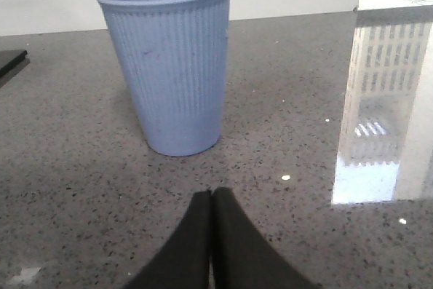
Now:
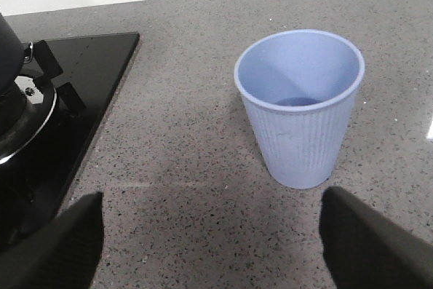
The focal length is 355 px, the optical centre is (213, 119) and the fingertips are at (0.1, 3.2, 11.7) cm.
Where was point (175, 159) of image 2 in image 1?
[36, 143]
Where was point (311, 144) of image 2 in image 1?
[183, 70]
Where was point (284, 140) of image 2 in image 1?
[151, 64]
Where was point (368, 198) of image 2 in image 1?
[255, 158]
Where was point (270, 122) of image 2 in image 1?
[133, 35]
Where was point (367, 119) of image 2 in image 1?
[256, 101]
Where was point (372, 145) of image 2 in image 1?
[260, 119]
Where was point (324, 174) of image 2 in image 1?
[207, 131]
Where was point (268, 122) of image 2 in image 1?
[131, 36]
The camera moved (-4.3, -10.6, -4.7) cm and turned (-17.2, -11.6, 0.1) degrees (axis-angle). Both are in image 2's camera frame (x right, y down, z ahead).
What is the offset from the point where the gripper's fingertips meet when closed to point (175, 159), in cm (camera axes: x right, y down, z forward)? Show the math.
Match in image 1: (36, 143)
Lens distortion: small
Corrected for the turn = (36, 143) rotated by (17.2, 11.6, -0.1) degrees = (116, 37)
Shift in y = 37 - 159 = -122 px
Pixels from centre = 37 - 119 = -82 px
Depth = (focal length · move down - pixels from centre · move ahead) / shift = (355 · (-10.6) - (-82) · (-4.7)) / (-122) = (-3763 - 385.4) / (-122) = -4148.4 / (-122) = 34.0 cm
Right of the camera = (x - centre x) · depth / focal length = (175 - 213) · 34.0 / 355 = -3.6 cm
Down from the camera = (y - centre y) · depth / focal length = (159 - 119) · 34.0 / 355 = 3.8 cm
Offset = (right, down, depth) - fingertips = (-3.6, 3.8, 34.0) - (0.1, 3.2, 11.7) = (-3.7, 0.6, 22.3) cm
Would the fingertips close on that exact spot? no
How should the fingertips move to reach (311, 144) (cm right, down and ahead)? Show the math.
Match in image 1: (183, 70)
Lens distortion: small
Corrected for the turn = (183, 70) rotated by (17.2, 11.6, -0.1) degrees = (256, -48)
Shift in y = -48 - 144 = -192 px
Pixels from centre = -48 - 119 = -167 px
Depth = (focal length · move down - pixels from centre · move ahead) / shift = (355 · (-10.6) - (-167) · (-4.7)) / (-192) = (-3763 - 784.9) / (-192) = -4547.9 / (-192) = 23.7 cm
Right of the camera = (x - centre x) · depth / focal length = (311 - 213) · 23.7 / 355 = 6.5 cm
Down from the camera = (y - centre y) · depth / focal length = (144 - 119) · 23.7 / 355 = 1.7 cm
Offset = (right, down, depth) - fingertips = (6.5, 1.7, 23.7) - (0.1, 3.2, 11.7) = (6.4, -1.5, 12.0) cm
Would the fingertips close on that exact spot? no
